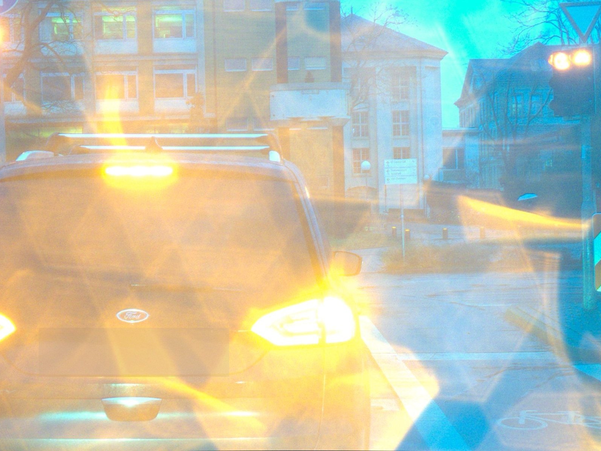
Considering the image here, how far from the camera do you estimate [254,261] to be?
480 cm

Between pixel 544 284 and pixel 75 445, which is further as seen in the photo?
pixel 544 284

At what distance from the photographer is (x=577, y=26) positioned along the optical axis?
15.4 m

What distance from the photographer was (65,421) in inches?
184

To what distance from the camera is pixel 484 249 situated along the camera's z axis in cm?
1262

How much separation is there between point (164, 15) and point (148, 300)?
333 inches

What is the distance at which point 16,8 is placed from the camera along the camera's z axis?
12.5 m

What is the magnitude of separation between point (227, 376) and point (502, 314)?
8.18 metres

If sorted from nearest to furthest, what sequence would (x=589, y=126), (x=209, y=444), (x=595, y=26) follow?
1. (x=209, y=444)
2. (x=589, y=126)
3. (x=595, y=26)

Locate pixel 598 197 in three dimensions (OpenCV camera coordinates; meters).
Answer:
(2.89, -0.27, 12.49)

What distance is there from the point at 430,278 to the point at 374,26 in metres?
4.18

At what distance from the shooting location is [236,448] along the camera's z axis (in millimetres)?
4717

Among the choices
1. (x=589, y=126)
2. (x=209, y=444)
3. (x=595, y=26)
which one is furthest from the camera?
(x=595, y=26)

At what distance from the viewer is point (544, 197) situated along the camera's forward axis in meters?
12.6

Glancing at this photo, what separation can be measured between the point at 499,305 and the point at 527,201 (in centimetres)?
105

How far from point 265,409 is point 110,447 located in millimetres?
577

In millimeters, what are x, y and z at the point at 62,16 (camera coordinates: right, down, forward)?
(-2347, -2044, 12680)

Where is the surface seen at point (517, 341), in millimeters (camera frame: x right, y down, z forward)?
(2117, 1122, 12602)

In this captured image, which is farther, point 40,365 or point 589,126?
point 589,126

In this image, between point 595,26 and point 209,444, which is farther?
point 595,26

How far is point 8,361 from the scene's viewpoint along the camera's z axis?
4.64m

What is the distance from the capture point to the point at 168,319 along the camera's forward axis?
15.6 ft

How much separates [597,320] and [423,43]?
480cm
